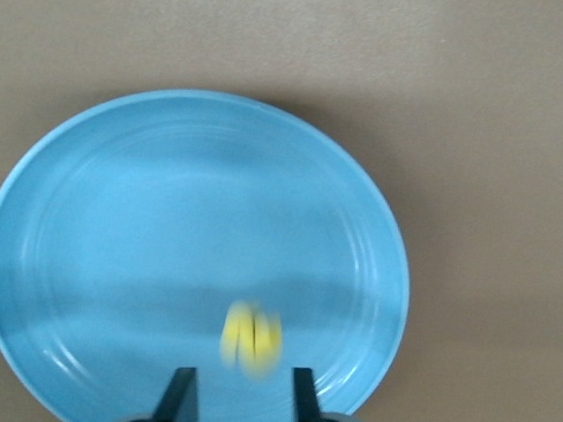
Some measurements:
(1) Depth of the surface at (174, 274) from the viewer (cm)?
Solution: 22.1
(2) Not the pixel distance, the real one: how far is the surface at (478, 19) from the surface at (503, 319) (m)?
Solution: 0.156
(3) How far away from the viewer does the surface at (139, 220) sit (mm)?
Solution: 212
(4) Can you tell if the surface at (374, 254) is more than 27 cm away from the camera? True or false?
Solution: false
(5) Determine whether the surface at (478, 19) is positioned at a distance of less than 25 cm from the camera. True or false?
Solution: true
